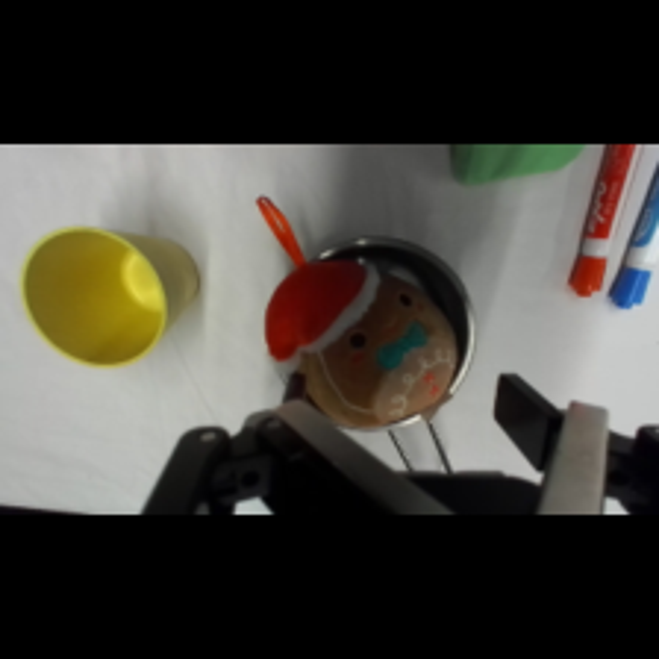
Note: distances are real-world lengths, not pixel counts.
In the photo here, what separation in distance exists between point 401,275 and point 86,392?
27.8 centimetres

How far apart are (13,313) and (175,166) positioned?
17.8cm

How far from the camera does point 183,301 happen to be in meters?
0.238

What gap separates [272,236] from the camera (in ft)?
0.866

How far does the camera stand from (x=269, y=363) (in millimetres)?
294

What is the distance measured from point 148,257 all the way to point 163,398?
15.2 cm

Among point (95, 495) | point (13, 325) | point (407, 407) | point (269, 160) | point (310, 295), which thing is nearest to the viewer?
point (310, 295)

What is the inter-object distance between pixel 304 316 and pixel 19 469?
1.075 feet

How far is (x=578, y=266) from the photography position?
262 mm

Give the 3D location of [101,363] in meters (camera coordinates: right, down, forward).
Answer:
(-0.136, 0.017, 0.211)

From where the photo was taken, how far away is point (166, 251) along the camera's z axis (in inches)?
9.05

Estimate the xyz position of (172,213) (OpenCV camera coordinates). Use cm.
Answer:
(-11.6, -8.8, 25.9)

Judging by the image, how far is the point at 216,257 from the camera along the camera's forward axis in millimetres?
269

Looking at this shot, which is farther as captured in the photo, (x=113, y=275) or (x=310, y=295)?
(x=113, y=275)

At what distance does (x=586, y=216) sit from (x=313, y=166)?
201 millimetres

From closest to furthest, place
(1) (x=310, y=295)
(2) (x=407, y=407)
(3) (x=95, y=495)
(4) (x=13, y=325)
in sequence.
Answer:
(1) (x=310, y=295), (2) (x=407, y=407), (4) (x=13, y=325), (3) (x=95, y=495)

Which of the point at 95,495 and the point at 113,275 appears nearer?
the point at 113,275

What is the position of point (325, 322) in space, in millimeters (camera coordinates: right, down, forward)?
(-3, -7, 203)

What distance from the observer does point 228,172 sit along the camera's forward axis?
0.823 ft

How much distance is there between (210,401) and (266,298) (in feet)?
0.342

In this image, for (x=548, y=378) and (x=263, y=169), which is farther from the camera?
(x=548, y=378)

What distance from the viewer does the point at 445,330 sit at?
22.5 cm

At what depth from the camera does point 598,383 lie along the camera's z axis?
298 mm
